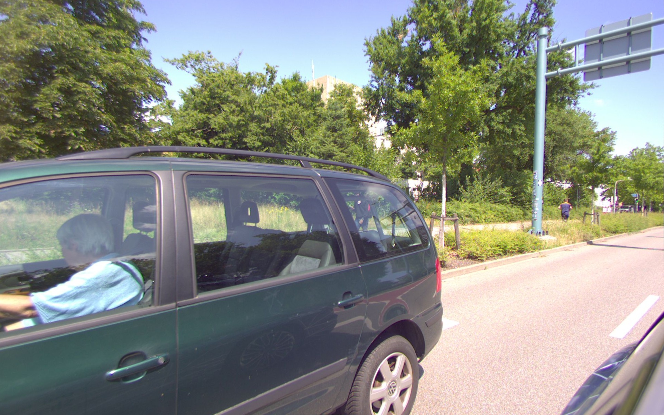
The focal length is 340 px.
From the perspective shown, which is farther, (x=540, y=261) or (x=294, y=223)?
(x=540, y=261)

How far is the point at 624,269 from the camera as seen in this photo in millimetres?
8169

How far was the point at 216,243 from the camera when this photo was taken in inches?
123

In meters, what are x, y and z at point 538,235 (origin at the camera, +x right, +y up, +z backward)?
(7.02, -1.02, -11.42)

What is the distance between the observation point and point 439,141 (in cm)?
909

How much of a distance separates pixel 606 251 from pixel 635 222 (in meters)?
11.5

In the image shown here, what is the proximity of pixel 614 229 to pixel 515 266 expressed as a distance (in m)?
13.7

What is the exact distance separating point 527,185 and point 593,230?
1348 centimetres

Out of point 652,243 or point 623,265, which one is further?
point 652,243

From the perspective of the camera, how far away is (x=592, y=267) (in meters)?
8.30

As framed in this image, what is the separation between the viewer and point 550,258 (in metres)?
9.80

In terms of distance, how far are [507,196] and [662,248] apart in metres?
11.8

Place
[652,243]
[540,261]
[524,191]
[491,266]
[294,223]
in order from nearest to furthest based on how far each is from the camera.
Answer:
[294,223] → [491,266] → [540,261] → [652,243] → [524,191]

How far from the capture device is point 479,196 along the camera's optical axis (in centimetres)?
2391

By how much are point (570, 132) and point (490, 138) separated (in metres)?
9.95

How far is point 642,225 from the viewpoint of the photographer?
2012 centimetres

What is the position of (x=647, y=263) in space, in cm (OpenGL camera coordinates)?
(835, -151, -896)

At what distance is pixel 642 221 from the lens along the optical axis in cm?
2070

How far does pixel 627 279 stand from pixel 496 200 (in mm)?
17874

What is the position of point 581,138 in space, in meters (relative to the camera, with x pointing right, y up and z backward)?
(25.08, 6.18, -33.97)

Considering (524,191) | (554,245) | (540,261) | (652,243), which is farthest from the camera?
(524,191)

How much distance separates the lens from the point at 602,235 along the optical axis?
624 inches

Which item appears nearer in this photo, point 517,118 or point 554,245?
point 554,245
